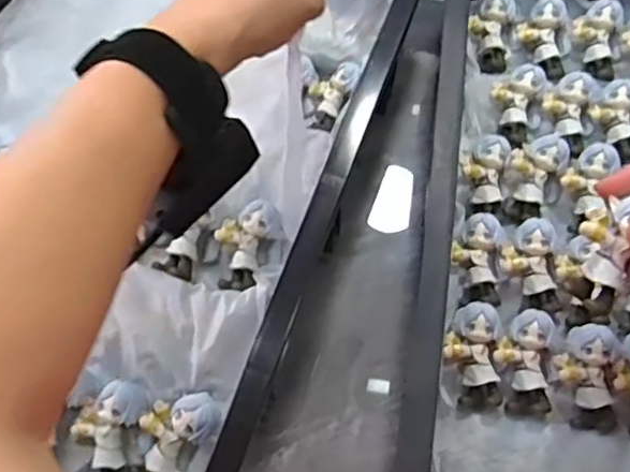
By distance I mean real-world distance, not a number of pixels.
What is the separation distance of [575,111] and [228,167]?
272 millimetres

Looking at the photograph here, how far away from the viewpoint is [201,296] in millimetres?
396

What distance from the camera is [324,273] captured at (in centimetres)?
45.5

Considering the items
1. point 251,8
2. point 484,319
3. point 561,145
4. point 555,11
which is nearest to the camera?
point 251,8

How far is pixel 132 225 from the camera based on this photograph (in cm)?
26.5

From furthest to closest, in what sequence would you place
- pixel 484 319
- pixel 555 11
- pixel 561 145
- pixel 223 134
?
pixel 555 11 → pixel 561 145 → pixel 484 319 → pixel 223 134

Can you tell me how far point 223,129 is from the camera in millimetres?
332

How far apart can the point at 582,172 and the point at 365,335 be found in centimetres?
19.0

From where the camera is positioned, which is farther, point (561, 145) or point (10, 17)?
point (10, 17)

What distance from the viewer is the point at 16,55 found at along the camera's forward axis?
1.617ft

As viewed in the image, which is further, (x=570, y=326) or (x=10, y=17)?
(x=10, y=17)

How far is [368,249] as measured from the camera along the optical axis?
18.55 inches

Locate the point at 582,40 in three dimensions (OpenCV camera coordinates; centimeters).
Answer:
(20.9, -15.2, 49.4)

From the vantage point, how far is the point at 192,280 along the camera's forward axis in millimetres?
422

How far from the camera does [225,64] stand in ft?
0.958

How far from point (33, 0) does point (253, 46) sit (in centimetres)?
28.1

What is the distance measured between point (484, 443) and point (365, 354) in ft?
0.339

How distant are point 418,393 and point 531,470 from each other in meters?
0.096

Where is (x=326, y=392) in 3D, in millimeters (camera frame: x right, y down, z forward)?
(9, 106, 426)

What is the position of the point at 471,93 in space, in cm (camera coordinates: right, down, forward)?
(11.9, -10.6, 48.0)

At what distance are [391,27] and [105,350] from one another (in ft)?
0.933

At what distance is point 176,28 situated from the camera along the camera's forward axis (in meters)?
0.279

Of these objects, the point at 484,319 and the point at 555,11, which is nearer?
the point at 484,319
